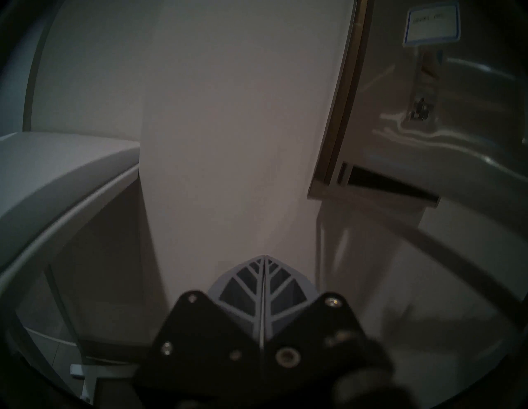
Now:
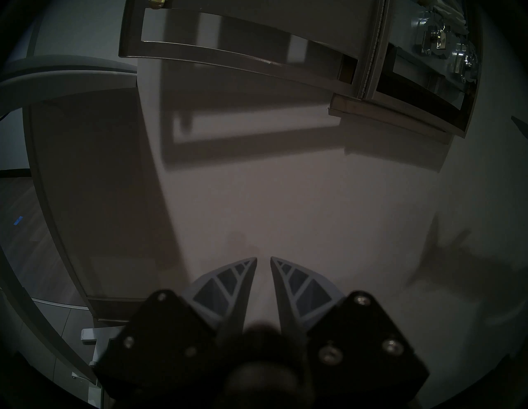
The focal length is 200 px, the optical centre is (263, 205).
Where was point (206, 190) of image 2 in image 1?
[197, 262]
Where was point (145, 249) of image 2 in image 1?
[134, 297]
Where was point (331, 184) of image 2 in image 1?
[311, 254]
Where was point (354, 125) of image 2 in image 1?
[330, 205]
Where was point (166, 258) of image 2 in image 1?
[157, 318]
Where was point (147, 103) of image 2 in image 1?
[148, 192]
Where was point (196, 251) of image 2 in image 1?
hidden
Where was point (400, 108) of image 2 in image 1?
[370, 195]
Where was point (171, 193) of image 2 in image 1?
[165, 264]
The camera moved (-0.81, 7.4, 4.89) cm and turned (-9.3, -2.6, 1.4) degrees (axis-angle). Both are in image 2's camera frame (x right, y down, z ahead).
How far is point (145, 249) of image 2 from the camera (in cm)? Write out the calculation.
Same point in image 1: (134, 297)
Lens distortion: too large to triangulate
Estimated depth ~ 66.7 cm
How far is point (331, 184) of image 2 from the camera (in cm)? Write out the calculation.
Same point in image 1: (311, 254)
Lens distortion: small
With the camera's turn undone = (311, 254) rotated by (9.3, 2.6, -1.4) degrees = (320, 220)
Disparity in y = 220 - 184 = 36 px
Pixels from centre = 220 - 205 = 15 px
Depth = (focal length * move down - pixels from centre * move ahead) / disparity = (200 * 7.4 - 15 * 4.89) / 36 = (1480 - 73.35) / 36 = 1406.65 / 36 = 39.1 cm
